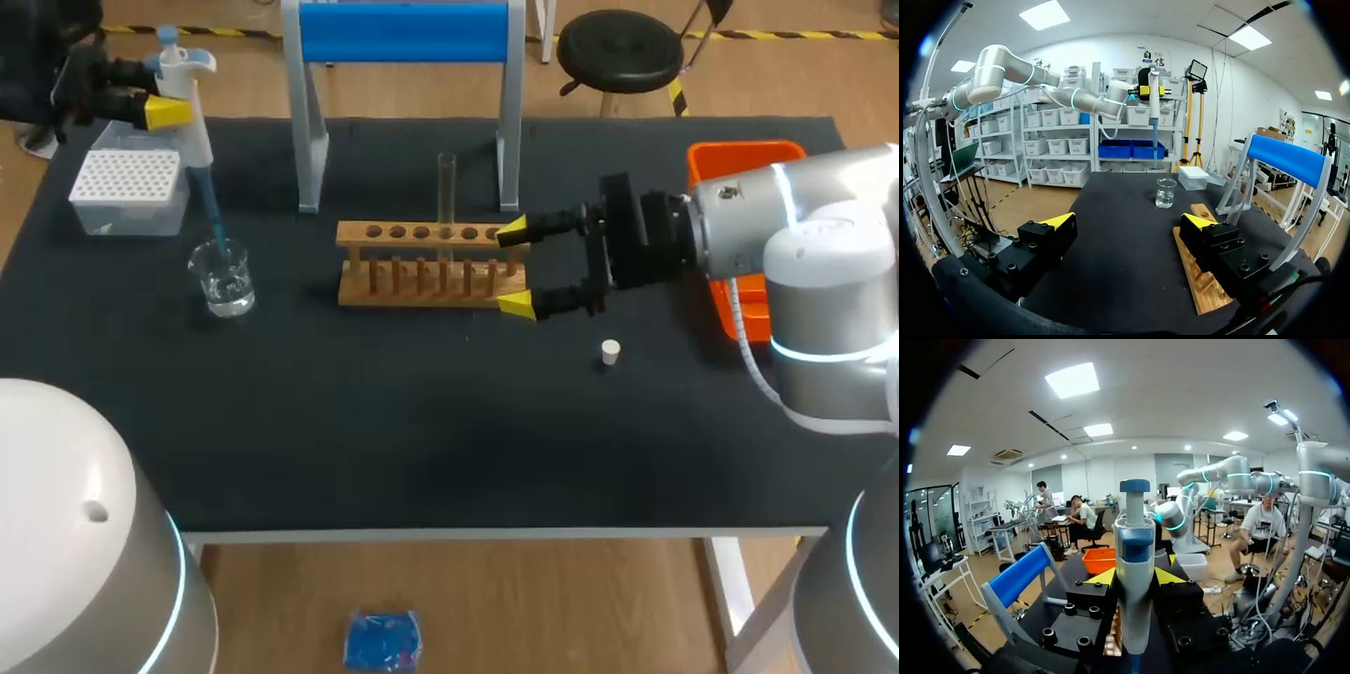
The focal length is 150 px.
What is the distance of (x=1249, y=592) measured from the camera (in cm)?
79.2

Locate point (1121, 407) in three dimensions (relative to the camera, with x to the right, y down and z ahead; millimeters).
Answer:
(-208, -1847, 2075)

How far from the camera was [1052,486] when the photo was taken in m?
5.427

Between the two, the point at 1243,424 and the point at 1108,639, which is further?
the point at 1243,424

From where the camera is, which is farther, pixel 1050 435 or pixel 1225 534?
pixel 1225 534

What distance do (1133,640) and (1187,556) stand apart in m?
1.992

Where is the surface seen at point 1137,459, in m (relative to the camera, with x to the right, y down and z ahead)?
(0.127, -2.043, 5.389)

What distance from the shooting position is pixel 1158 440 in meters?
3.818

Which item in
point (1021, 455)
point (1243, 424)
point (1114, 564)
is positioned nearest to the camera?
point (1114, 564)

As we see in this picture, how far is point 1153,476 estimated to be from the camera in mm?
5527

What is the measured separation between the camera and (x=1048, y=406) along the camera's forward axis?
1.534 meters

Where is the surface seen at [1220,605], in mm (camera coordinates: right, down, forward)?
(891, 952, 1119)

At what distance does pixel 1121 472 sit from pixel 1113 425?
8.484 ft

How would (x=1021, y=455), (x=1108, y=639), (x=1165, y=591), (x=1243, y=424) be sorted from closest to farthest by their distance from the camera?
(x=1165, y=591) → (x=1108, y=639) → (x=1243, y=424) → (x=1021, y=455)

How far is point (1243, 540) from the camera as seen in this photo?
4.645 ft

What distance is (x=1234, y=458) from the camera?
52.4 centimetres

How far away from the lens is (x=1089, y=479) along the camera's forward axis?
5390 mm

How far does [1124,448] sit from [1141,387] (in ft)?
9.815

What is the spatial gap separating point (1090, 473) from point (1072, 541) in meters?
3.511

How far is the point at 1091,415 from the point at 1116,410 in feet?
1.578

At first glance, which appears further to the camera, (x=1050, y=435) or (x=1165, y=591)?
(x=1050, y=435)

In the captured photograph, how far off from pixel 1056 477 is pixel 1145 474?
363.2 centimetres

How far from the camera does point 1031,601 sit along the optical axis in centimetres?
128.0
